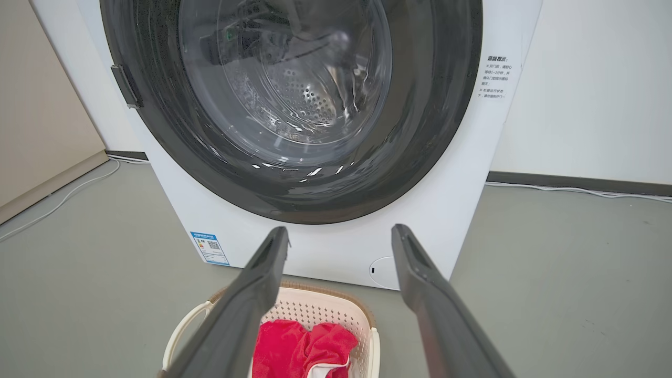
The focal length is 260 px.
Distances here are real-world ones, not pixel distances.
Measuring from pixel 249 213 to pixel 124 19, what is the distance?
1.185ft

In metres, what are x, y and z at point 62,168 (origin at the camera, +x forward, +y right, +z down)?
(1.197, -1.328, -0.203)

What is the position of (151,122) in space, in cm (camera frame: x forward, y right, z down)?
(42.3, -30.8, -14.7)

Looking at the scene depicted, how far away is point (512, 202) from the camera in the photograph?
3.051 ft

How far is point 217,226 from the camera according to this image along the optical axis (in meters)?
0.602

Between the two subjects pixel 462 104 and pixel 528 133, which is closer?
pixel 462 104

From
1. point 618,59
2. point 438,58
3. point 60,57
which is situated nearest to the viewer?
point 438,58

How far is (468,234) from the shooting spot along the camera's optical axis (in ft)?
2.632

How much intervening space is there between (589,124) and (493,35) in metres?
0.926

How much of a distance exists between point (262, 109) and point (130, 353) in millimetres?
596

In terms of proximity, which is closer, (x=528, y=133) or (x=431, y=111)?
(x=431, y=111)

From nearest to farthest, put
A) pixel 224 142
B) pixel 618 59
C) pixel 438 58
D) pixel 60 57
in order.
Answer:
pixel 438 58
pixel 224 142
pixel 618 59
pixel 60 57

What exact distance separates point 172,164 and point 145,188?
0.819 m

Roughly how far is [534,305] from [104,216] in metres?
1.444

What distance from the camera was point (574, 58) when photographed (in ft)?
2.498

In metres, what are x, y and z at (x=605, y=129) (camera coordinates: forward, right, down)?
(0.878, 0.962, -0.286)

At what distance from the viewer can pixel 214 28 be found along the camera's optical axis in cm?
36.9

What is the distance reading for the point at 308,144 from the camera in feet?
1.473

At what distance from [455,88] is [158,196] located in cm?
118.4

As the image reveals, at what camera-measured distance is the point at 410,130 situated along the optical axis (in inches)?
14.60

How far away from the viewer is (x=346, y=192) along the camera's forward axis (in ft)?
1.469

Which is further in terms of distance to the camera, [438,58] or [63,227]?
[63,227]

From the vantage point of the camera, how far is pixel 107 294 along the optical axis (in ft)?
2.241
